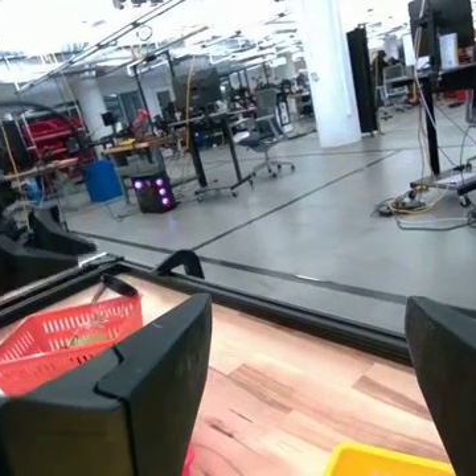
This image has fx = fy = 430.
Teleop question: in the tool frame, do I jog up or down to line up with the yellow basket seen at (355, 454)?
Move the gripper down.
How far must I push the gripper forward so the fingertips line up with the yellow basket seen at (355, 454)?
Estimated 0.087 metres.
